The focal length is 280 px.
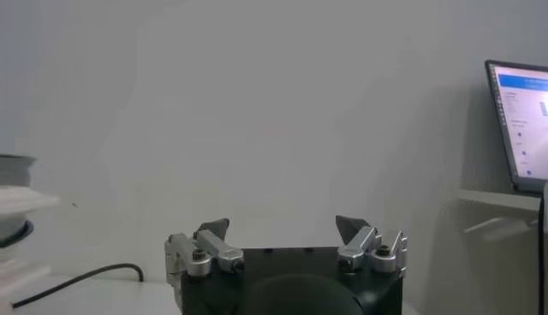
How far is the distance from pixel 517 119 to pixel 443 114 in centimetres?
12.2

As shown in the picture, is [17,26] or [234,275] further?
[17,26]

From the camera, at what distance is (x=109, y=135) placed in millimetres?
524

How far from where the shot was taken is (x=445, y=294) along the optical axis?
1.872 feet

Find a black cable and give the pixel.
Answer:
(75,280)

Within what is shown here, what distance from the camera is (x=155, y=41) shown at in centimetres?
52.9

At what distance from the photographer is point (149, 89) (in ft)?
1.733

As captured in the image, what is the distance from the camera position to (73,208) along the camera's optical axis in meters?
0.518

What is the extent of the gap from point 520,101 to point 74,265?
895mm

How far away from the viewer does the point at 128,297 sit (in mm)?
452

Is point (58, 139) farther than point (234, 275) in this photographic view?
Yes

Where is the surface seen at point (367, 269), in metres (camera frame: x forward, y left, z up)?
(0.150, -0.049, -0.057)

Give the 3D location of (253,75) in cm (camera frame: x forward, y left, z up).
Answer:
(54.2, 4.4, 16.7)

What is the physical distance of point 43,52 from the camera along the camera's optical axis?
519mm

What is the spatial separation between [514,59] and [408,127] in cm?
28.1

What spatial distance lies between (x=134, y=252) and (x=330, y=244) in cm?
37.3

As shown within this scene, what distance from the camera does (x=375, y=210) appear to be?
22.07 inches
